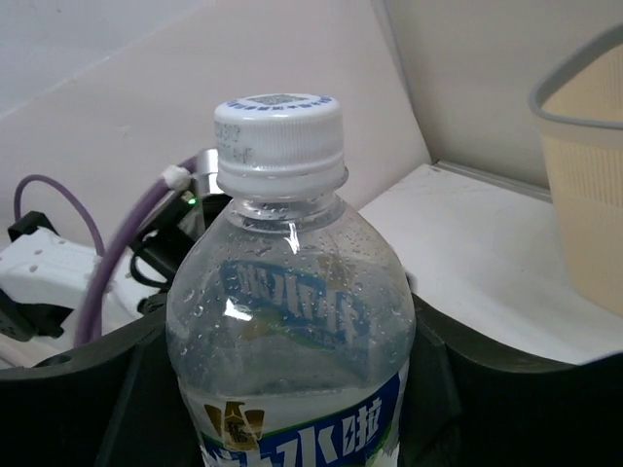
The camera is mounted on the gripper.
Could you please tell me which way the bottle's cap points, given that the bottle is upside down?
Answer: It's upright, cap pointing up.
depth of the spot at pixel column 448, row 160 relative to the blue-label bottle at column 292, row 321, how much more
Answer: approximately 36.2 in
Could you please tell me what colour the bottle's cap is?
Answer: The cap is mostly white.
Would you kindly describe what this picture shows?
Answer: A clear plastic bottle with a blue label is seen close up between black gripper fingers, with robotic equipment, a purple cable and a ribbed container behind it.
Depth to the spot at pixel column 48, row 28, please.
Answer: approximately 24.5 in
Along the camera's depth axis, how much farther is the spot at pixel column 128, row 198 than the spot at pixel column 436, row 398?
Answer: approximately 26.3 in
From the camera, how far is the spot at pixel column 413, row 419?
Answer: approximately 3.9 in
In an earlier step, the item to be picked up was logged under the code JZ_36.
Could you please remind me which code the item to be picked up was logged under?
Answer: The item was logged under the code JZ_36.
